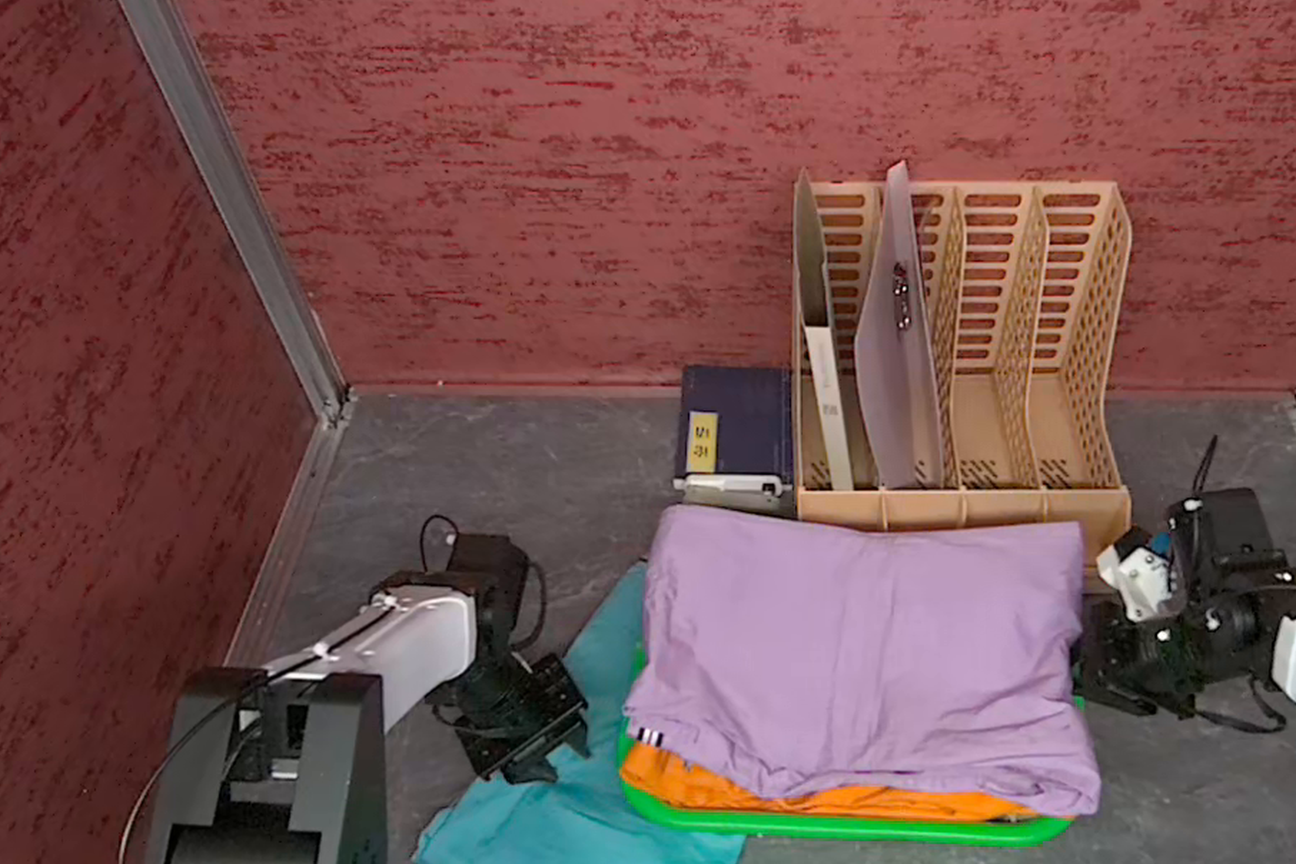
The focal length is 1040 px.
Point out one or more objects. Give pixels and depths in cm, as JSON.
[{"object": "dark blue book", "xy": [733, 418], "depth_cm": 120.1}, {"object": "white booklet in organizer", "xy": [828, 402], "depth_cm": 92.4}]
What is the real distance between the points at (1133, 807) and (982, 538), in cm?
27.6
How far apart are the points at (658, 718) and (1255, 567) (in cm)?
44.6
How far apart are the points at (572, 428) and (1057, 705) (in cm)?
65.4
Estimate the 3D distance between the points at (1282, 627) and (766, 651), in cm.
40.1
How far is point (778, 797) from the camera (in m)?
0.82
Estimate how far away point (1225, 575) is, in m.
0.70
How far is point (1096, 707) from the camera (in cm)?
83.4
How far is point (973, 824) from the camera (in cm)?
78.3
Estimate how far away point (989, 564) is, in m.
0.90
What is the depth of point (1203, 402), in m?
1.23
